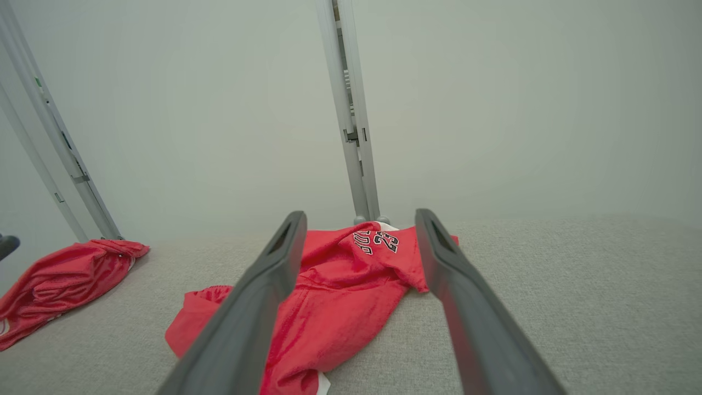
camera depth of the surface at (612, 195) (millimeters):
658
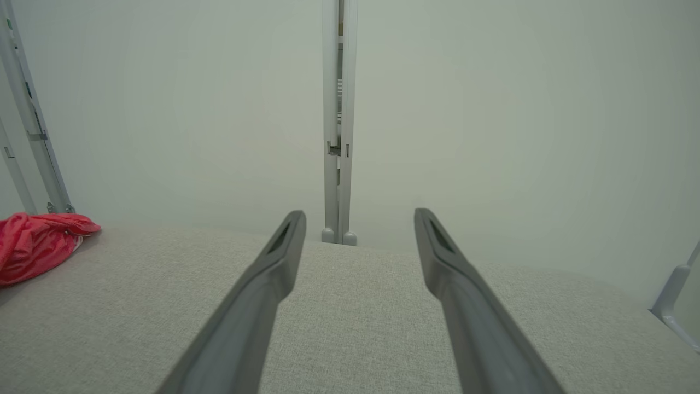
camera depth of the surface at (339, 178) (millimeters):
779
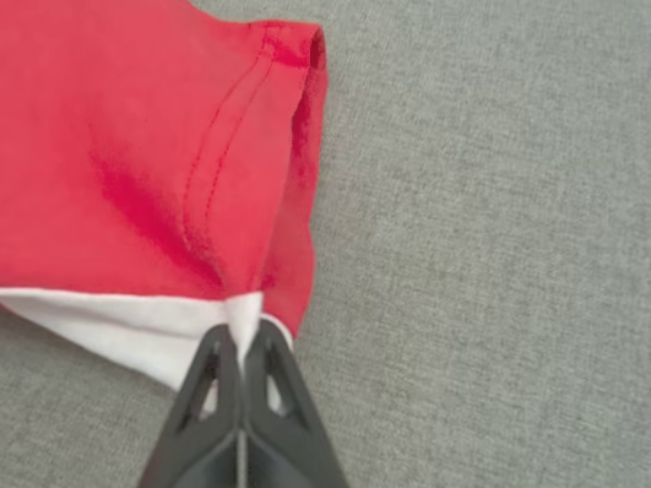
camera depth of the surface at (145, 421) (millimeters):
151
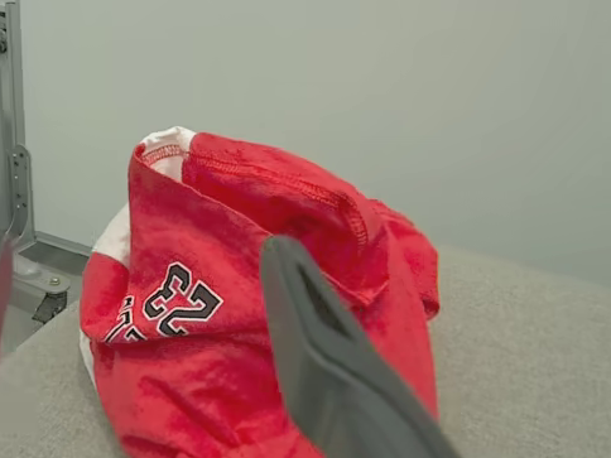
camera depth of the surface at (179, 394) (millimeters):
280
